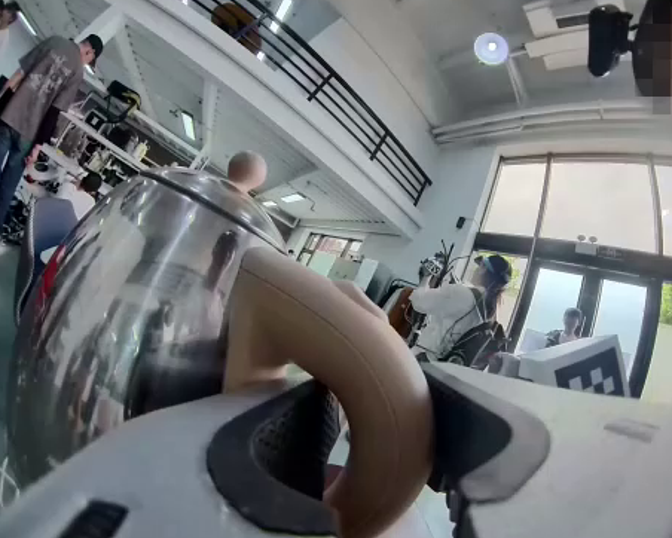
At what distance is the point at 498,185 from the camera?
3.194 meters

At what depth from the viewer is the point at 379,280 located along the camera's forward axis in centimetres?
382.5

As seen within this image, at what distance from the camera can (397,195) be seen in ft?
11.297

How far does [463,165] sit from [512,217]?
1.494 meters

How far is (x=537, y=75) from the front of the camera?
201.8 centimetres

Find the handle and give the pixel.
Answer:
[370, 396]

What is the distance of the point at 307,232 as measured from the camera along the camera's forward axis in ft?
21.976

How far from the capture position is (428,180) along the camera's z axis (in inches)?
158.36

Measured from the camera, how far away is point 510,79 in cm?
224.9

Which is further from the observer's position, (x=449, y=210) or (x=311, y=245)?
(x=311, y=245)

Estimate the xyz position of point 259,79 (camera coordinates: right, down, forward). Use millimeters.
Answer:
(-971, -2144, 2106)

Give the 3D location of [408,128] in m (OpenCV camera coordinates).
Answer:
(1.302, -2.721, 3.703)

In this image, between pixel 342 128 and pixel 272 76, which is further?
pixel 342 128

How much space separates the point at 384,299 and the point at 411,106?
3.763 meters

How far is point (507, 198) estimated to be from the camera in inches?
117.90

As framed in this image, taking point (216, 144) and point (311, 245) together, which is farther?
point (311, 245)

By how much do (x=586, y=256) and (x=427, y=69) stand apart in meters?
4.324

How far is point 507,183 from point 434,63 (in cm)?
283.8
